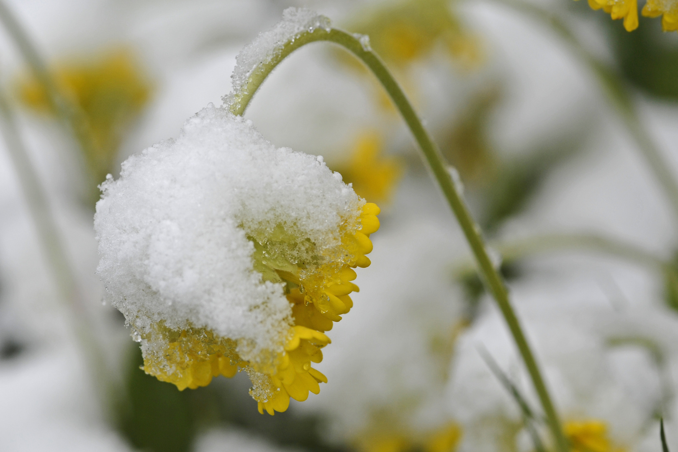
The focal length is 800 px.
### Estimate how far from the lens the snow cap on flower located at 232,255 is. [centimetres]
14.2 cm

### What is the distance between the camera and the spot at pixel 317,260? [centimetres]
14.9 cm

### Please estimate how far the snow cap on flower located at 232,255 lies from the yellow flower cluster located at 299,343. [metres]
0.020 m

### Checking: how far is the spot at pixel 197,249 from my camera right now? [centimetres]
13.9 cm

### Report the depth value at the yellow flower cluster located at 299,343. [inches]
5.6 in

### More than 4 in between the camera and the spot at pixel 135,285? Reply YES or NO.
YES

